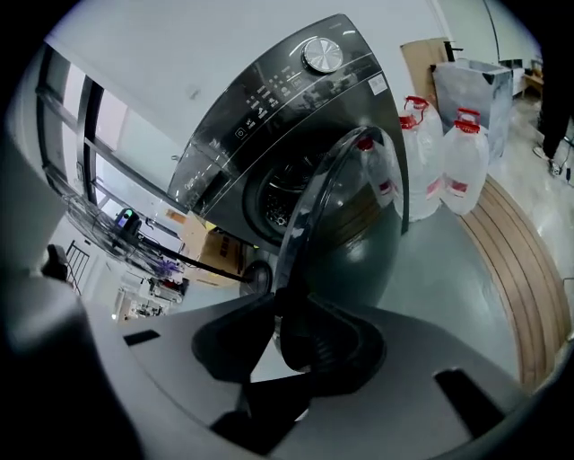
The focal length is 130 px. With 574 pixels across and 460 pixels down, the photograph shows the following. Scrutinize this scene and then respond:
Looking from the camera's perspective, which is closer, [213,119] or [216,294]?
[213,119]

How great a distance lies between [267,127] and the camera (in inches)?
8.23

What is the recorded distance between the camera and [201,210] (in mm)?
359

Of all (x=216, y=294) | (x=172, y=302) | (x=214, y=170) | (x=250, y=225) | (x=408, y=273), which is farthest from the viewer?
(x=172, y=302)

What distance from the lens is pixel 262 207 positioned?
380mm

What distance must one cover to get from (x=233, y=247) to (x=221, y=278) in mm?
339

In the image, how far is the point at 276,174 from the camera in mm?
300

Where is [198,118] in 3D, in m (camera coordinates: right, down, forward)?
(-0.599, -0.731, 0.644)

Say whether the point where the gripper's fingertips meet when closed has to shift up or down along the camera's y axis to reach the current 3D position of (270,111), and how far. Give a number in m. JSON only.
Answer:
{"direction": "up", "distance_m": 0.254}

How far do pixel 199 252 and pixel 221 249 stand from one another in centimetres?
20.5

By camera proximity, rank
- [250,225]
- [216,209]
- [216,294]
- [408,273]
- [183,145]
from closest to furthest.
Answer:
[216,209]
[250,225]
[408,273]
[183,145]
[216,294]

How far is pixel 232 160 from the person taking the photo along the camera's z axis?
0.251m

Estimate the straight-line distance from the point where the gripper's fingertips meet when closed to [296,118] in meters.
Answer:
0.268

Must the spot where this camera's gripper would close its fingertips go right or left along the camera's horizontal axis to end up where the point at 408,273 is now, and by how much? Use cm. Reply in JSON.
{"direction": "right", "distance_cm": 57.6}

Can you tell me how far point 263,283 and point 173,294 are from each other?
2752 mm

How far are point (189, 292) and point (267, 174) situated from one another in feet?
9.529

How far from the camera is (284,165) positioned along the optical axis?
0.915 ft

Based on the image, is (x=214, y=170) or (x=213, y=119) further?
(x=214, y=170)

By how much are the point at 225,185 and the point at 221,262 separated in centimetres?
105.1

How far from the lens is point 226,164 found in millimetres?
256

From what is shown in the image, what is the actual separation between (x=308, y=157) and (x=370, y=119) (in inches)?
6.03

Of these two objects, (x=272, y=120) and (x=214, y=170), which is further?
(x=214, y=170)

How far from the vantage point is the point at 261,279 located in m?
1.066

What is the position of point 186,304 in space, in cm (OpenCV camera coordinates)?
(-197.4, 143.3, 202.3)

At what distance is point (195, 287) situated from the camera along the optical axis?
1.967m

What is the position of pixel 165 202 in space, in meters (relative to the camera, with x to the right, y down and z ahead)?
(-1.564, -0.333, 1.342)

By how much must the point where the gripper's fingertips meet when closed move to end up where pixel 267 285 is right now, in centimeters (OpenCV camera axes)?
(-16.4, 38.7, 90.3)
